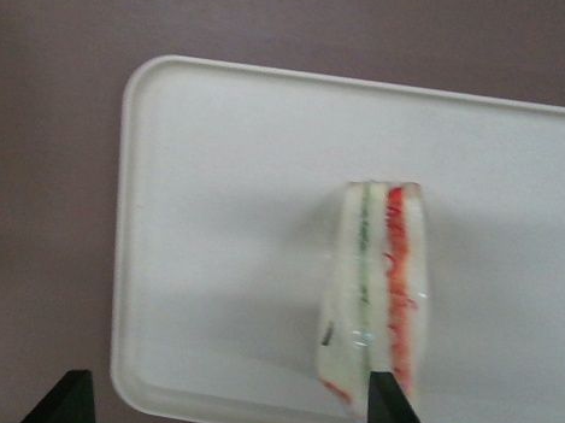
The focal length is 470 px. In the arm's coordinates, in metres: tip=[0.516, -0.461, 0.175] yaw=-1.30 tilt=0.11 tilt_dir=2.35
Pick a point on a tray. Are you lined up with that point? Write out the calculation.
Tray: at (217, 172)
Spot straight below the gripper: (274, 248)
Gap right in the picture ~ -0.039 m
Gap up in the picture ~ 0.053 m
Picture right, in the arm's axes = (cos(yaw), sin(yaw)) = (cos(-1.30), sin(-1.30)) = (0.267, -0.964)
Picture up, in the arm's axes = (-sin(yaw), cos(yaw)) = (0.964, 0.267)
Move = gap right * picture right + gap up * picture up = -0.039 * (0.267, -0.964) + 0.053 * (0.964, 0.267) = (0.041, 0.052) m
Target = tip + move = (0.516, -0.461) + (0.041, 0.052) = (0.557, -0.409) m
Distance to move = sqrt(0.041**2 + 0.052**2) = 0.066 m
Lined up (within 0.02 m)? 0.066 >= 0.02, so no
